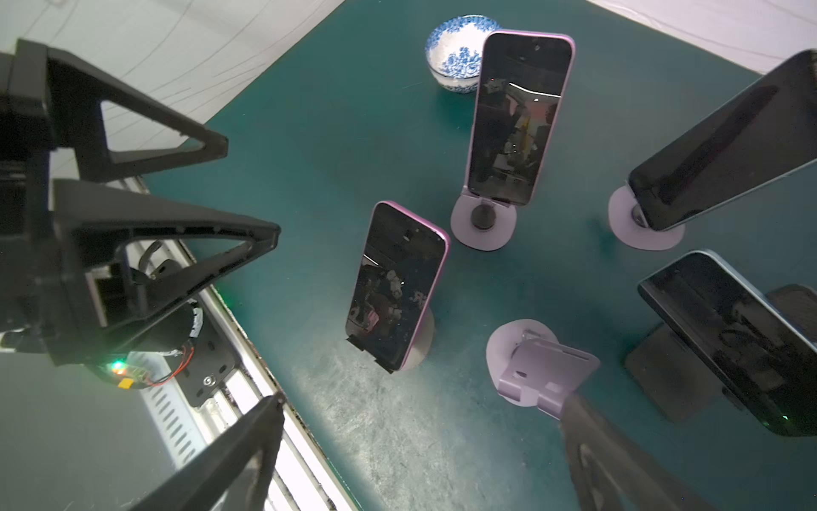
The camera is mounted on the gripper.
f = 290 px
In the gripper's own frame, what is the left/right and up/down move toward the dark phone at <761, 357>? Right 26.5 cm / down 8.6 cm
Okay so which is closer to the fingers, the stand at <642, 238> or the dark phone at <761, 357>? The dark phone
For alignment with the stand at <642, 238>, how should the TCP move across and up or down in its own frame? Right 26.7 cm / down 6.1 cm
